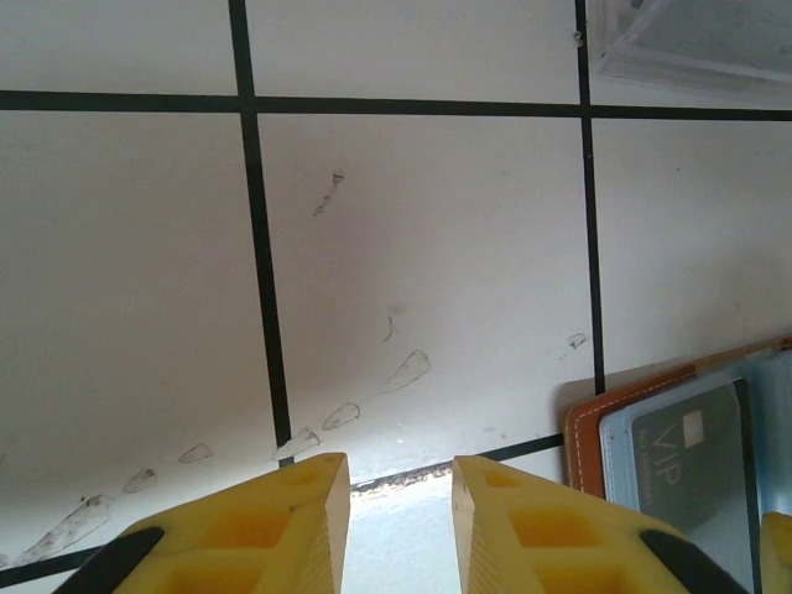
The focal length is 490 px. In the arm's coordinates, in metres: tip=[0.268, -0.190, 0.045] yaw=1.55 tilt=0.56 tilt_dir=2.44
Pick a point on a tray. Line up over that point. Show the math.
Tray: at (693, 37)
Where the gripper would land: (347, 425)
Error right in the image ≈ 0.105 m
Error up in the image ≈ 0.113 m
Image right, in the arm's axes = (cos(yaw), sin(yaw)) = (cos(1.55), sin(1.55)) = (0.021, 1.000)
Image up, in the arm's axes = (-sin(yaw), cos(yaw)) = (-1.000, 0.021)
Move = error right × image right + error up × image up = 0.105 × (0.021, 1.000) + 0.113 × (-1.000, 0.021) = (-0.111, 0.107) m
Target = tip + move = (0.268, -0.190) + (-0.111, 0.107) = (0.157, -0.083) m
Length of the move = √((-0.111)² + 0.107²) = 0.154 m
Lined up to begin with (within 0.02 m)? 0.154 ≥ 0.02, so no
